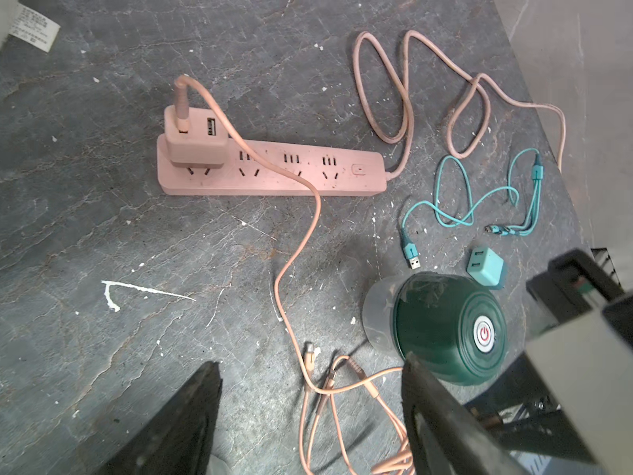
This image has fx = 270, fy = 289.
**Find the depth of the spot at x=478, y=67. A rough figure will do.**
47 centimetres

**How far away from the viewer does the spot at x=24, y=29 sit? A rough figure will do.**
19 centimetres

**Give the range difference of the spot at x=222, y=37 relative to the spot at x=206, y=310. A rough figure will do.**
4 centimetres

